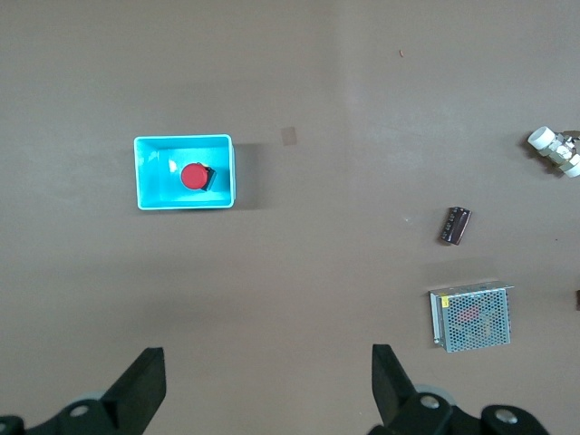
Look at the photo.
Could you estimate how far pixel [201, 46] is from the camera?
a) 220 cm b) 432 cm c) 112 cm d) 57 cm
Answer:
d)
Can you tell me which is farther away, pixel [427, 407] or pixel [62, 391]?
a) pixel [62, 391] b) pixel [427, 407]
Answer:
a)
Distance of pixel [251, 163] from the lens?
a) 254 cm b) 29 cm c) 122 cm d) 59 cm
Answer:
d)
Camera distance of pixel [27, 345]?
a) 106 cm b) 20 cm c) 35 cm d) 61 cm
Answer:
d)
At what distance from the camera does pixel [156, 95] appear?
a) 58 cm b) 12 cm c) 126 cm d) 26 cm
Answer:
a)
